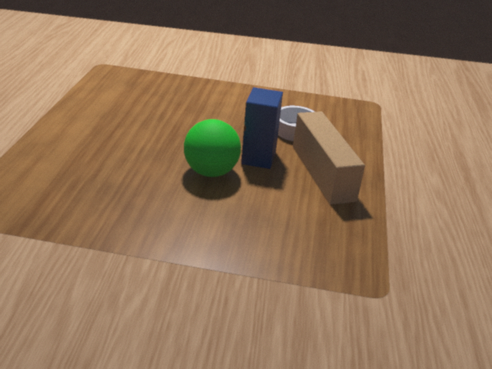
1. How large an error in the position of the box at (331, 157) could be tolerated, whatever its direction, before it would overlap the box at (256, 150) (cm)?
2.2 cm
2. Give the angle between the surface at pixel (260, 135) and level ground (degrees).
90°
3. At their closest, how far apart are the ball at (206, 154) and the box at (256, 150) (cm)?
0.7 cm
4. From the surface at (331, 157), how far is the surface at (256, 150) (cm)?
8.5 cm
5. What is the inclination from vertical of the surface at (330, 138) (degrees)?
90°
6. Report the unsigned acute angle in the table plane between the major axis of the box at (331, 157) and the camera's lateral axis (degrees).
75°
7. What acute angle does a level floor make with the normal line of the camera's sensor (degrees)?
34°
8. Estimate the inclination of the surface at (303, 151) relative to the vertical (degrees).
0°
